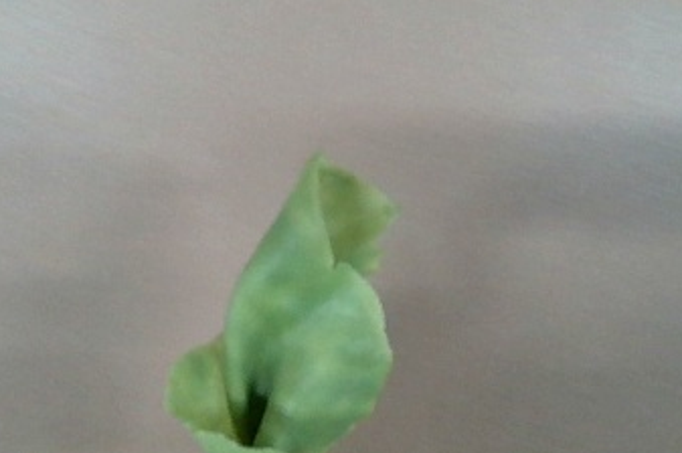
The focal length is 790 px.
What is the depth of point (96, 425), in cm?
24.6
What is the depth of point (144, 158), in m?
0.234
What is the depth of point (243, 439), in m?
0.138
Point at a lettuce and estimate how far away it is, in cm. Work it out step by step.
Pixel: (296, 346)
Edge pixels: (226, 308), (373, 404)
Size in the image = √((373 - 226)² + (404 - 308)²) = 176 px
True size ≈ 3.1 cm
Distance = focal length × true size / size in the image = 790 × 3.1 / 176 = 13.9 cm
